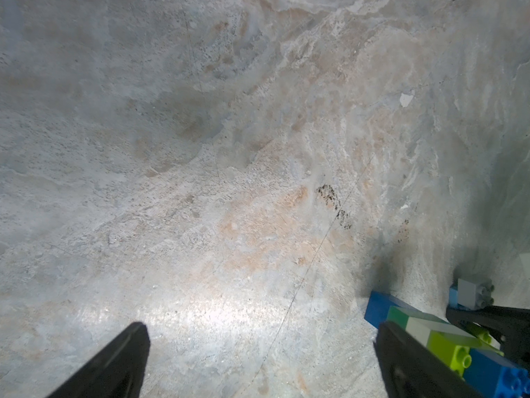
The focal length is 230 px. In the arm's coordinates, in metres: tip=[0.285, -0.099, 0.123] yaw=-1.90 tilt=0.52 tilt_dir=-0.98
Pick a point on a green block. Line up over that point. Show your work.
Green block: at (396, 311)
Where the gripper would land: (219, 251)
Gap right in the picture ≈ 0.160 m
Gap up in the picture ≈ -0.057 m
Picture right, in the arm's axes = (cos(yaw), sin(yaw)) = (cos(-1.90), sin(-1.90)) = (-0.323, -0.946)
Picture up, in the arm's axes = (-sin(yaw), cos(yaw)) = (0.946, -0.323)
Move = gap right · picture right + gap up · picture up = 0.160 · (-0.323, -0.946) + (-0.057) · (0.946, -0.323) = (-0.106, -0.133) m
Goal = tip + move = (0.285, -0.099) + (-0.106, -0.133) = (0.179, -0.232) m
Distance to move = √((-0.106)² + (-0.133)²) = 0.170 m
Lined up to begin with (within 0.02 m)? 0.170 ≥ 0.02, so no
